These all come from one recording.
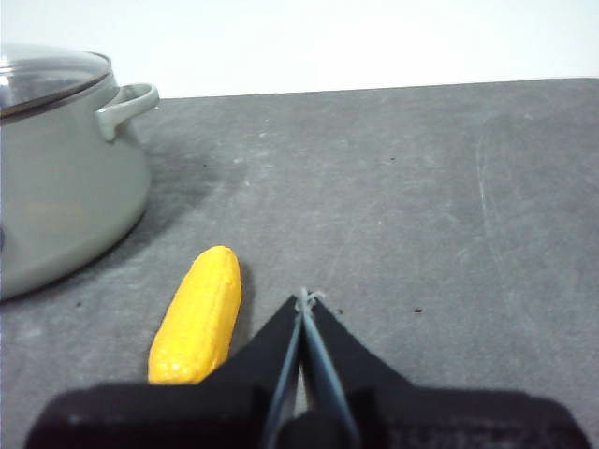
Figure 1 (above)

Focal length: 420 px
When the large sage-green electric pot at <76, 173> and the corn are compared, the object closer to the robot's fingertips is the corn.
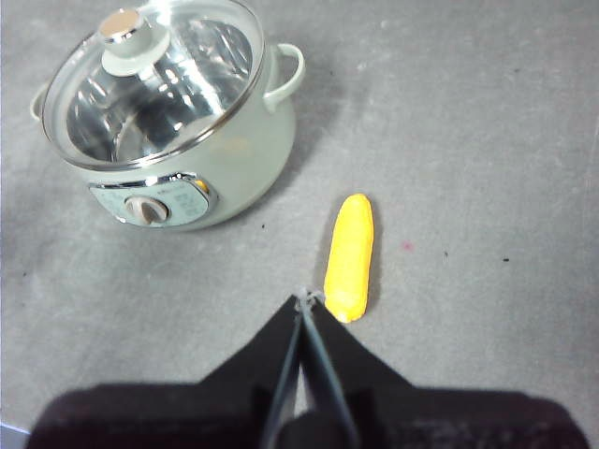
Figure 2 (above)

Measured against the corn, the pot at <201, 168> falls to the left in the image.
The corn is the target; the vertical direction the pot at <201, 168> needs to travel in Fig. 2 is down.
